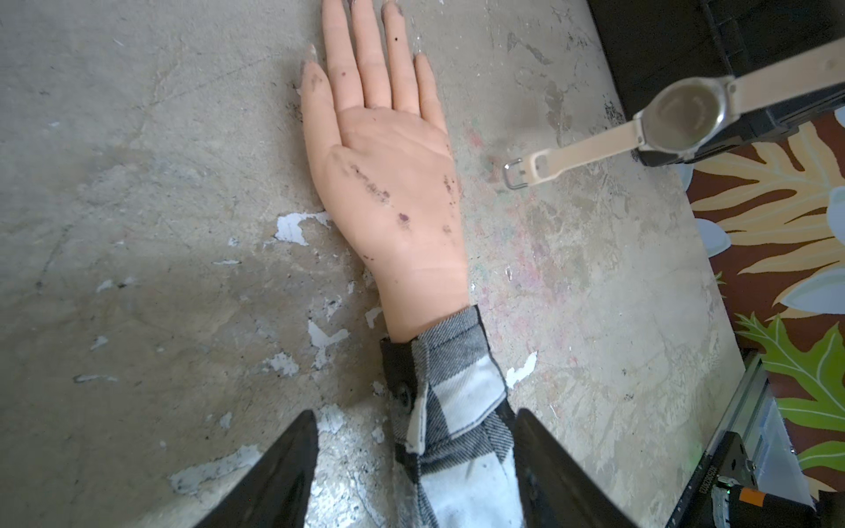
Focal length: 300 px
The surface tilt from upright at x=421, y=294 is 67 deg.
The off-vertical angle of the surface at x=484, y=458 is 73 deg.
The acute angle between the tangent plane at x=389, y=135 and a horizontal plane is 15 deg.
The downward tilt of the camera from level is 57 deg.
